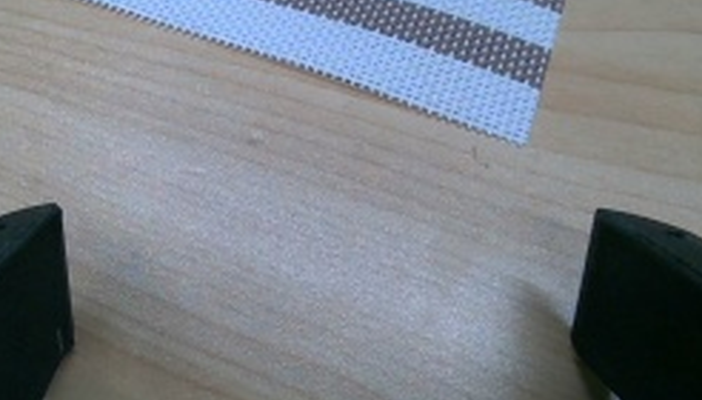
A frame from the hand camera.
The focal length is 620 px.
| pixel [486, 38] camera range (inches) | 5.4 |
| depth reading for pixel [229, 64] (inches) | 5.0 |
| proximity winner pixel [209, 384] vs pixel [423, 58] | pixel [209, 384] |
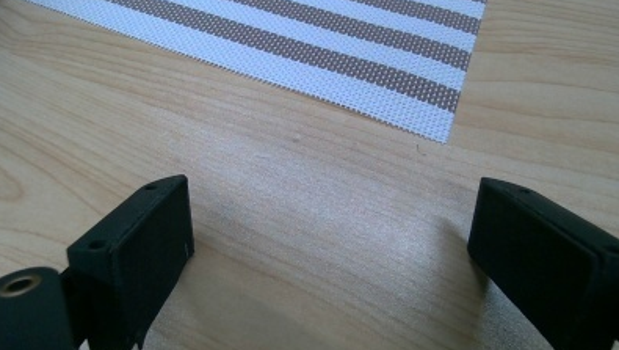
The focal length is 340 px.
| pixel [387, 168] camera range (inches) | 4.5 |
| depth reading for pixel [430, 35] (inches) | 5.7 |
| proximity winner pixel [44, 137] vs pixel [381, 300] | pixel [381, 300] |
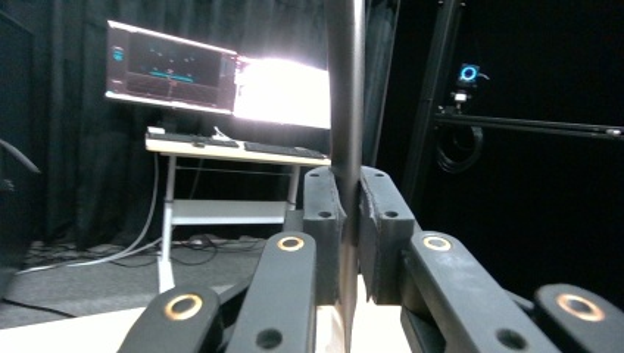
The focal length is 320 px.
| pixel [470, 138] camera range (inches) | 54.5 |
| depth reading for pixel [559, 127] (inches) | 41.8 |
| proximity winner pixel [192, 150] vs pixel [417, 297] | pixel [417, 297] |
